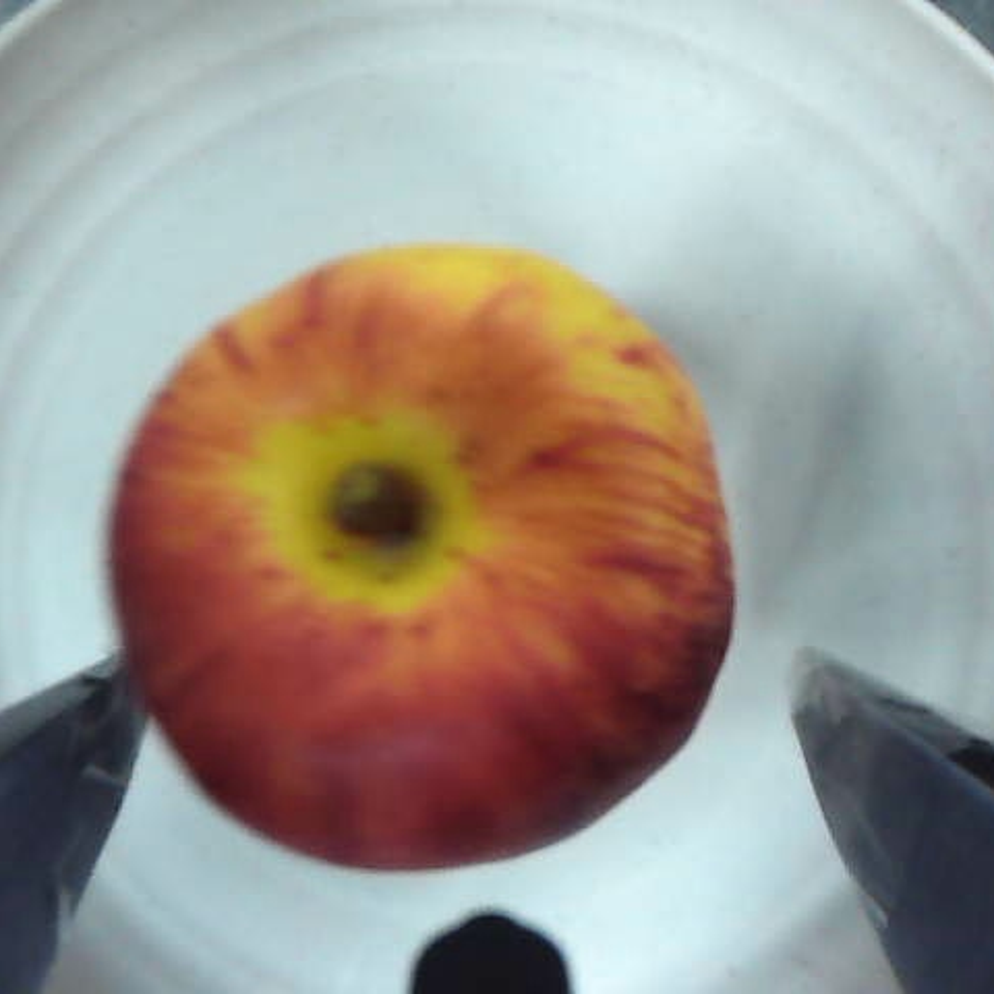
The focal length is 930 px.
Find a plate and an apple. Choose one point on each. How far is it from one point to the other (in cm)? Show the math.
Plate: pixel (866, 243), depth ≈ 15.9 cm
Apple: pixel (421, 553), depth ≈ 9.8 cm
Offset in the image plane ≈ 8.7 cm
Depth offset = 15.9 - 9.8 = 6.1 cm
Straight-line distance = √(offset in the image plane² + depth offset²) = √(8.7² + 6.1²) = 10.6 cm
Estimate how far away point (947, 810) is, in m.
0.10
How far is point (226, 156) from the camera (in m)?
0.17
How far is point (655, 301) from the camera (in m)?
0.16
